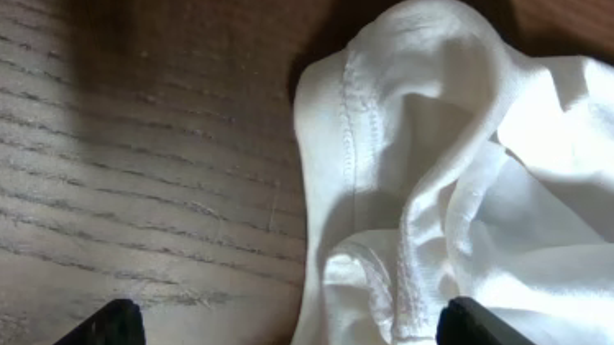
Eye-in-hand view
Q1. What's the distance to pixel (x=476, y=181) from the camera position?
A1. Around 14.1 cm.

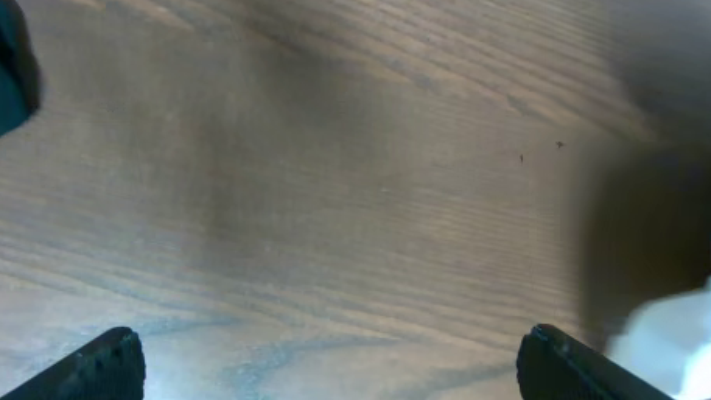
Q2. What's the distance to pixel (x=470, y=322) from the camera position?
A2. Around 35.7 cm.

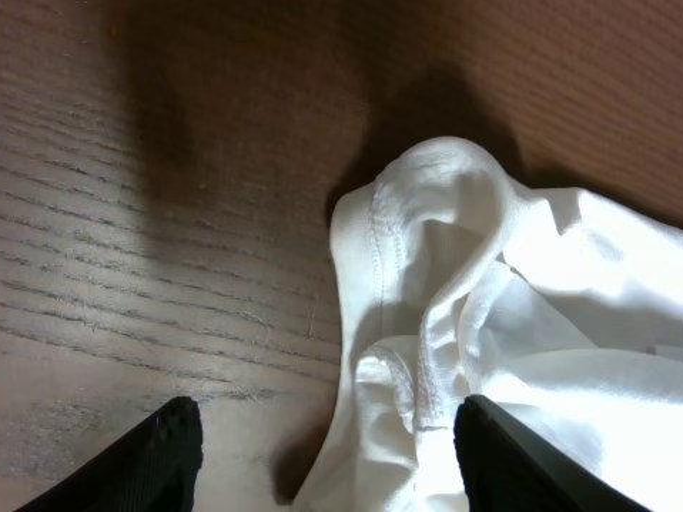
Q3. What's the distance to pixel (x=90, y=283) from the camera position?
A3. Around 13.6 cm.

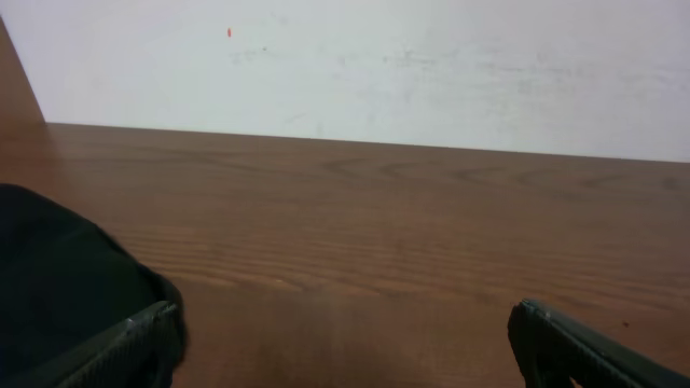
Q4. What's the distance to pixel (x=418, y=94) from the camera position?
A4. Around 56.8 cm.

